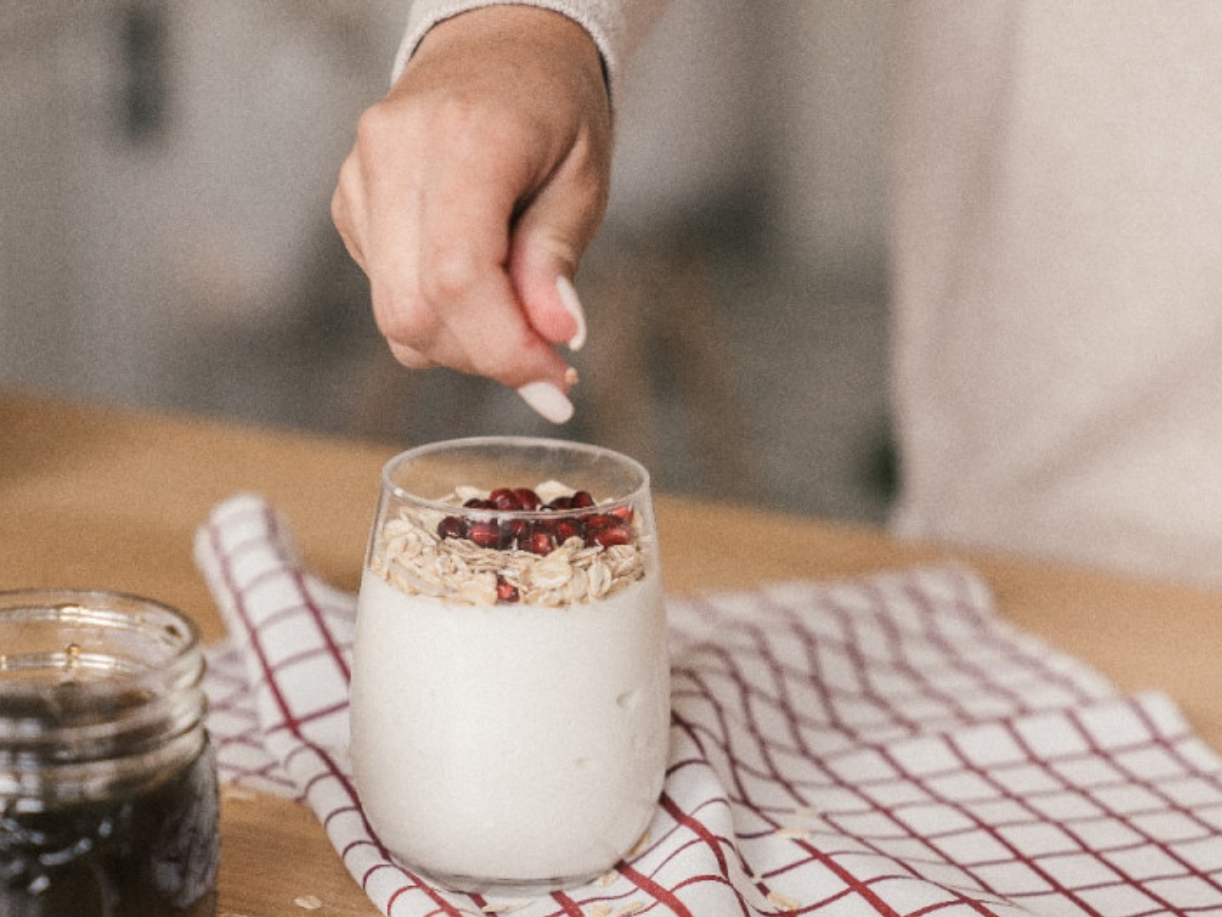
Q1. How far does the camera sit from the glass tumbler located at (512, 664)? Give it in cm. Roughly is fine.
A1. 66cm, roughly.

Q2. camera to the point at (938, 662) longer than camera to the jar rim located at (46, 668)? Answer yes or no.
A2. Yes

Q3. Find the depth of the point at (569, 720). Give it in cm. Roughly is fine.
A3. The depth is 67cm.

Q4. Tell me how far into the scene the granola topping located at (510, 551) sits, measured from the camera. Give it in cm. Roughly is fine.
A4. 66cm from the camera.

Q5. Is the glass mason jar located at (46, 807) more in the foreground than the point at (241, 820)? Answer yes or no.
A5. Yes

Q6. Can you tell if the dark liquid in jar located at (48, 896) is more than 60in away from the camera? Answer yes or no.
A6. No

